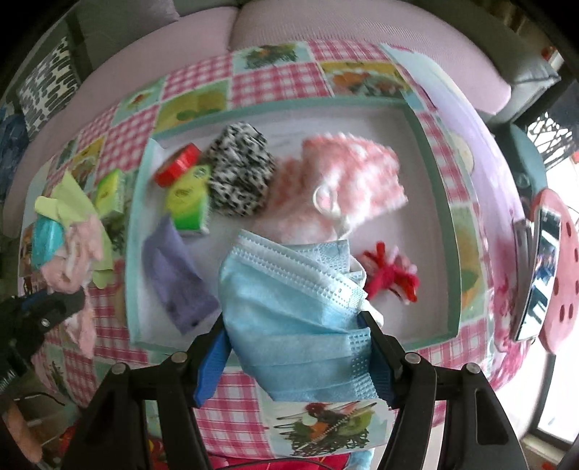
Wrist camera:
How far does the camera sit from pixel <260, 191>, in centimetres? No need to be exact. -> 17 cm
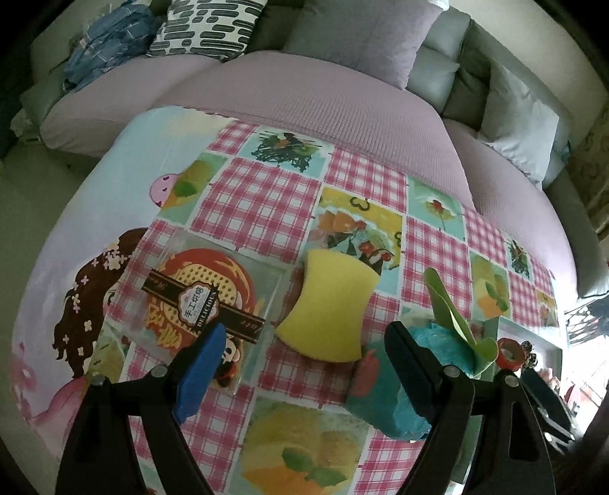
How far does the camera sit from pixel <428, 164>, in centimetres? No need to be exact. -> 38 cm
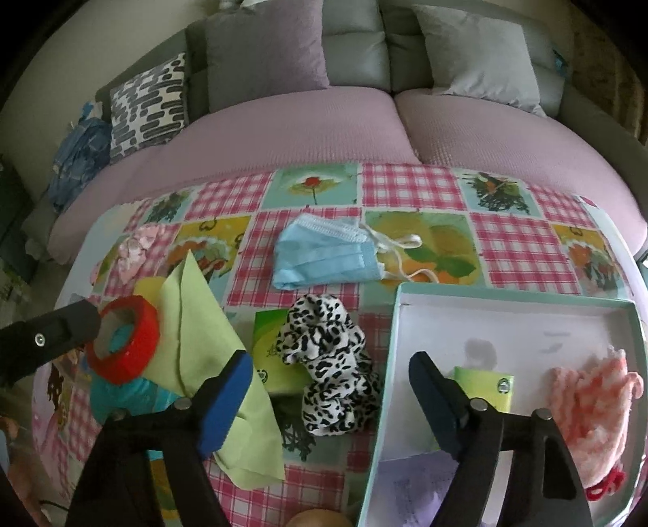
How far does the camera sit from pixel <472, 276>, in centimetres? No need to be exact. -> 20 cm
